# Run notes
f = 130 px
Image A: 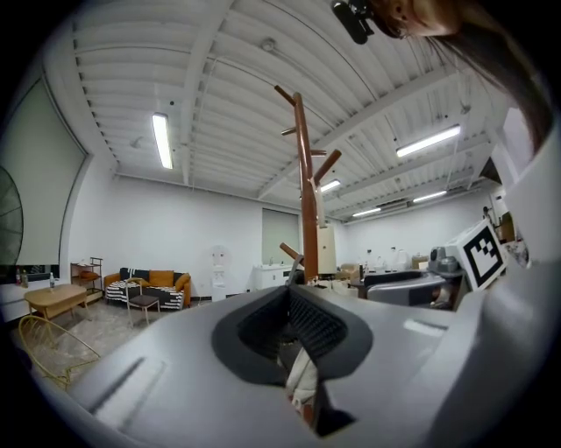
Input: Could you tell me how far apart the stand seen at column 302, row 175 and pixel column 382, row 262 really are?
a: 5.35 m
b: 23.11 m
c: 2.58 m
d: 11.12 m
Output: a
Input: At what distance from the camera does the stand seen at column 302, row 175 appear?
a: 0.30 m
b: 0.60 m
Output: a
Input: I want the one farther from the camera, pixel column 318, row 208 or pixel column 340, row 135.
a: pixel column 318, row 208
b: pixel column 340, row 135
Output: b
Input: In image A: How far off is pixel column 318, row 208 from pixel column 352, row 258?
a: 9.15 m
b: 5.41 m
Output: b
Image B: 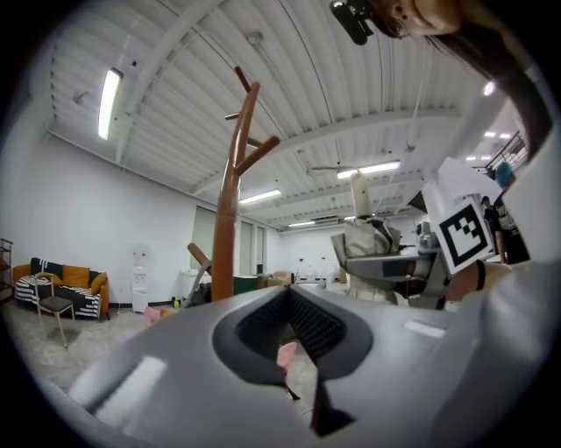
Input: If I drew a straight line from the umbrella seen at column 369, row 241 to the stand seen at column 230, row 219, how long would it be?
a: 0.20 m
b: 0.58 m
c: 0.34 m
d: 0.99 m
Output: a
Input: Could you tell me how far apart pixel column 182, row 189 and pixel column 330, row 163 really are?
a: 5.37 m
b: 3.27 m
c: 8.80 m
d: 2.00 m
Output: b
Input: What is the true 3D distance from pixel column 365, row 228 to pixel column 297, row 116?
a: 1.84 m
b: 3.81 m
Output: a
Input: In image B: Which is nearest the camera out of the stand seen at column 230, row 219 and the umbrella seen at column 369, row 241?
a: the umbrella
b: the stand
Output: a
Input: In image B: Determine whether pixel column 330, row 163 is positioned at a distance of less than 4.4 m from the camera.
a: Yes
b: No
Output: a
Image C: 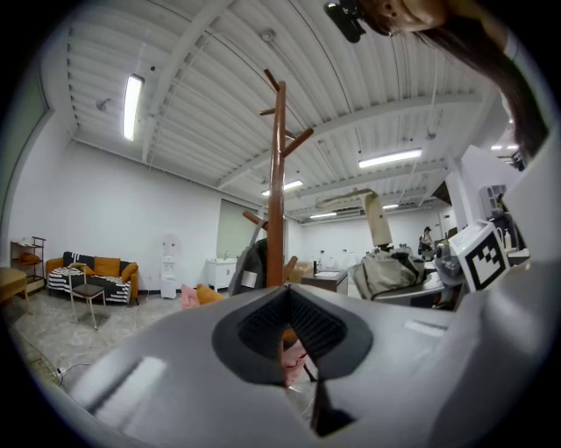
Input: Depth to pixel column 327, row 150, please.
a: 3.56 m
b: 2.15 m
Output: b
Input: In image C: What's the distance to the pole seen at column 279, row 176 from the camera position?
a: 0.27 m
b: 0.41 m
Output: a
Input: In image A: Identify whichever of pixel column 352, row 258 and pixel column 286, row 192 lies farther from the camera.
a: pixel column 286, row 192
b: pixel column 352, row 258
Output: b
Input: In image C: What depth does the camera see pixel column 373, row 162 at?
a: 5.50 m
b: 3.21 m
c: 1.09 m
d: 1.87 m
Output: d
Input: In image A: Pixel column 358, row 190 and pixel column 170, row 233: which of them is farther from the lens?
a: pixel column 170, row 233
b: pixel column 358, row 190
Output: b
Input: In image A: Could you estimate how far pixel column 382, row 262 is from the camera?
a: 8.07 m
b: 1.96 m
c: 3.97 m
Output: c
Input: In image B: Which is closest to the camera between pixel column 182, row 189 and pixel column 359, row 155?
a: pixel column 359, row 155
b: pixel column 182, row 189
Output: a
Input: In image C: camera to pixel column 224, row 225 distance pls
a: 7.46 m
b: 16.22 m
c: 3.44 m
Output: c
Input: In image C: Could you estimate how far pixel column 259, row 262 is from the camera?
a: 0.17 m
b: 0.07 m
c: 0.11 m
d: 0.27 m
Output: d
